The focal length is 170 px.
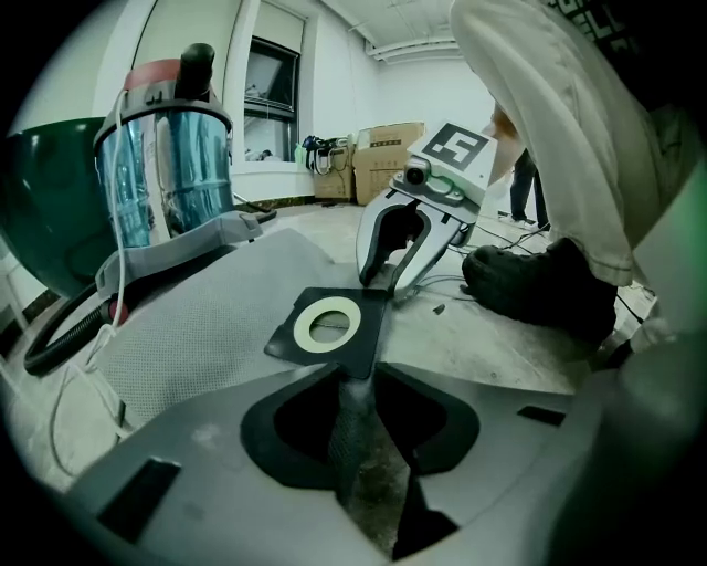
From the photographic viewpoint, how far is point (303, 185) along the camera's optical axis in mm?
1508

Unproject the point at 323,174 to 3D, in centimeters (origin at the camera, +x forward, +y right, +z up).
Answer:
(138.0, -31.1, 102.1)

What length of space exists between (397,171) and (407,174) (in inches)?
46.82

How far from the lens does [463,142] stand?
0.120 metres

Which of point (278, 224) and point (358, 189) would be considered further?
point (358, 189)

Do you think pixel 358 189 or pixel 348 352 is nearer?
pixel 348 352

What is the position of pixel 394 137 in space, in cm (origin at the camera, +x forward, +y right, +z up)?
(96.6, 27.7, 105.7)

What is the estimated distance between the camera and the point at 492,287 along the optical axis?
181 millimetres

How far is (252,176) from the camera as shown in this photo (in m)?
1.080

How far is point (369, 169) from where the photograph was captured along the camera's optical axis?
3.855ft

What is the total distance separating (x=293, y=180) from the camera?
1.402m

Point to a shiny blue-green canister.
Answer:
(167, 167)

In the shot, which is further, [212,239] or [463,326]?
[212,239]

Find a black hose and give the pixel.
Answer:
(62,350)

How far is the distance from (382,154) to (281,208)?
967 millimetres

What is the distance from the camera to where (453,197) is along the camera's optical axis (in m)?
0.142

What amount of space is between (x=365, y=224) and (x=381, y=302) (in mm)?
87

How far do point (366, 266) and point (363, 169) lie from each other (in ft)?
4.516

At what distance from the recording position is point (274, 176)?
123.5cm
